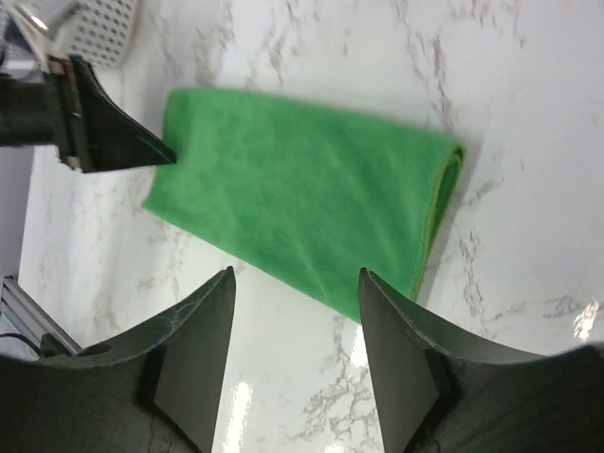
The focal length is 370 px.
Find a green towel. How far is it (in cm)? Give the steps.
Pixel: (317, 193)
Edges: (274, 276), (322, 107)
Size in pixels = √((322 − 274)² + (276 − 107)²) = 176 px
Physical size ≈ 14.8 cm
Depth = focal length × physical size ÷ size in pixels = 370 × 14.8 ÷ 176 = 31.1 cm
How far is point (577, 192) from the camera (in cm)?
21.2
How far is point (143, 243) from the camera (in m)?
0.454
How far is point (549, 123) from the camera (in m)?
0.220
